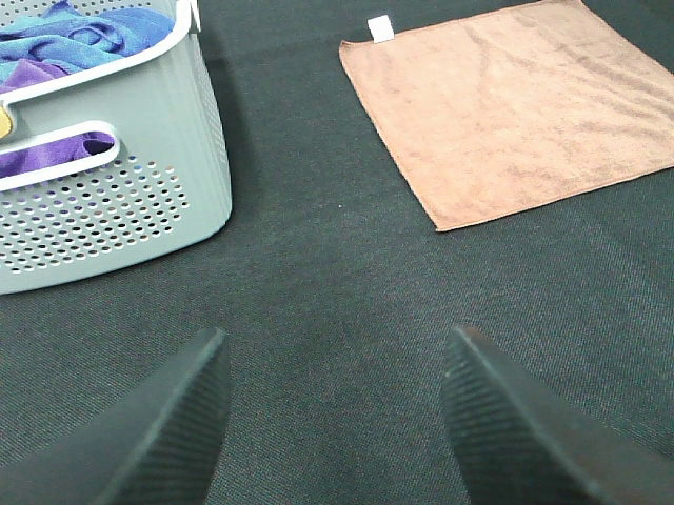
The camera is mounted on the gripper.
From the viewpoint of this photo, pixel x=278, y=92 is 62 centimeters away.
From the lens, pixel x=468, y=356 is about 10 centimeters away.
The distance between the lens and pixel x=556, y=312 is 40 centimeters.
From the viewpoint of this photo, pixel x=134, y=117 is 35 centimeters away.
From the lens, pixel x=317, y=28 is about 71 centimeters away.
Looking through the camera, pixel x=589, y=82 is about 59 centimeters away.
The actual distance between pixel x=317, y=28 and pixel x=468, y=356 is close to 68 centimeters.
